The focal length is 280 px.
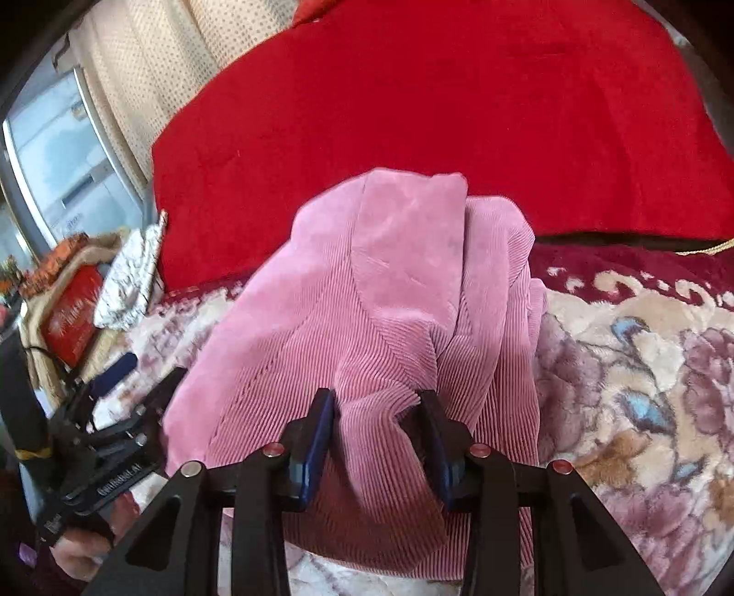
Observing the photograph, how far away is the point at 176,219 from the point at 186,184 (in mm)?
99

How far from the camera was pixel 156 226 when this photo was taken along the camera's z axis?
0.631 metres

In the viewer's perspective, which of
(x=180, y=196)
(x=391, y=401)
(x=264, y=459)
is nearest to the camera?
(x=264, y=459)

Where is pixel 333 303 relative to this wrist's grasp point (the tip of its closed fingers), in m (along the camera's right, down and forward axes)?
(-0.020, -0.045, 0.010)

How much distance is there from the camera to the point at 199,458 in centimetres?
9.6

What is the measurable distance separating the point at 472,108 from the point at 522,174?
0.108 m

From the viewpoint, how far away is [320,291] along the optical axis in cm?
14.7

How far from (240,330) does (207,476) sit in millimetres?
97

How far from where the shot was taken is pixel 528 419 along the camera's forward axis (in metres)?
0.109

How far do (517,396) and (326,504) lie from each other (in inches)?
3.71

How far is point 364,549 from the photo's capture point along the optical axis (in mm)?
68

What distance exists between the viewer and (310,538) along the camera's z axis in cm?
7.2

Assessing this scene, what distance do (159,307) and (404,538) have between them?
0.727m

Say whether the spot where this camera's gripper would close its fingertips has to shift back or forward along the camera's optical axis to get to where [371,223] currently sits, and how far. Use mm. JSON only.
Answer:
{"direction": "forward", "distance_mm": 35}

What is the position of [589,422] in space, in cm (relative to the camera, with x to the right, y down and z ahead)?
(12.8, 6.0, 12.2)

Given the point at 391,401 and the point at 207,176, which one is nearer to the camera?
the point at 391,401

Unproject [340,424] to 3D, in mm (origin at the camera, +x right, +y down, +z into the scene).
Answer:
(-11, 36, 96)

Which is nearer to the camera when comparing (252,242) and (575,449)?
(575,449)

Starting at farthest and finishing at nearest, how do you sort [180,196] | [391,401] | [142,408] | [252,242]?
1. [180,196]
2. [252,242]
3. [142,408]
4. [391,401]

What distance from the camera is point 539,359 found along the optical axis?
168mm

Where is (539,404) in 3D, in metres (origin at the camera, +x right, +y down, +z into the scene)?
(0.102, 0.050, 0.145)

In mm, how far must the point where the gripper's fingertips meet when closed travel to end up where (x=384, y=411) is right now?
37

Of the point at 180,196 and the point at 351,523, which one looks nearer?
the point at 351,523

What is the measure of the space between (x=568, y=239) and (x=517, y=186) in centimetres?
8.5

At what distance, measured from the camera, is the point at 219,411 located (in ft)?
0.359

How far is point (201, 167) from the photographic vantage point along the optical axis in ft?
1.587

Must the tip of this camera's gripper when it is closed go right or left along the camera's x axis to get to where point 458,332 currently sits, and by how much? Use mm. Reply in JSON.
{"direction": "right", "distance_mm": 42}
